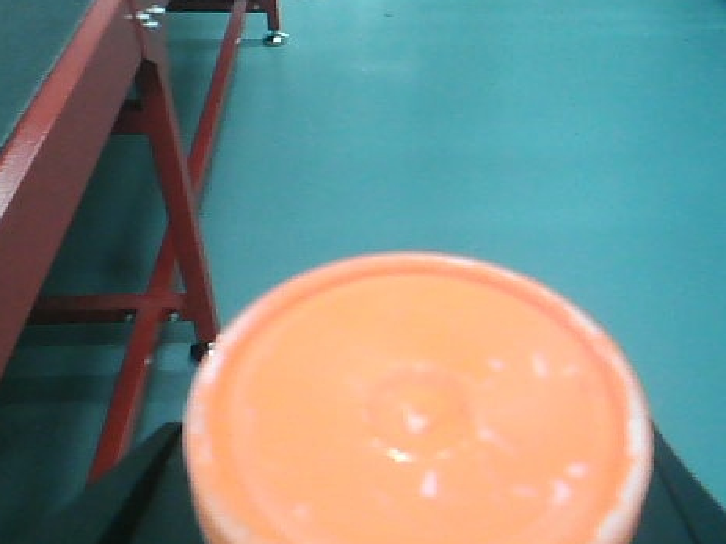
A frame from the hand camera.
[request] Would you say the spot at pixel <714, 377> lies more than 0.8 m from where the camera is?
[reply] yes
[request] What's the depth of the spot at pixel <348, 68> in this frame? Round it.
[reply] roughly 2.3 m
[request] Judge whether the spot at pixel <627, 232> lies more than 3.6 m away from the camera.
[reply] no
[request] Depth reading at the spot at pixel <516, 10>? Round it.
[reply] roughly 2.6 m
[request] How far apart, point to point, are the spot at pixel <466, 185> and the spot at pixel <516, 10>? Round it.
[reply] roughly 1.0 m
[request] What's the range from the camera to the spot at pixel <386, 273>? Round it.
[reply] roughly 0.1 m
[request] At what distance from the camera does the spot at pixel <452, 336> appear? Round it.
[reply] roughly 0.1 m
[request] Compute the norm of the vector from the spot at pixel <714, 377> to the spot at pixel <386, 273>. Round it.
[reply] roughly 1.5 m
